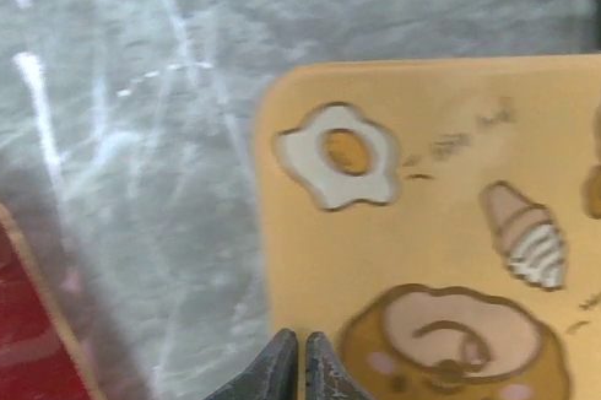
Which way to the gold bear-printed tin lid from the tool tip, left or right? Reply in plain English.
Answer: The lateral correction needed for the gold bear-printed tin lid is to the right.
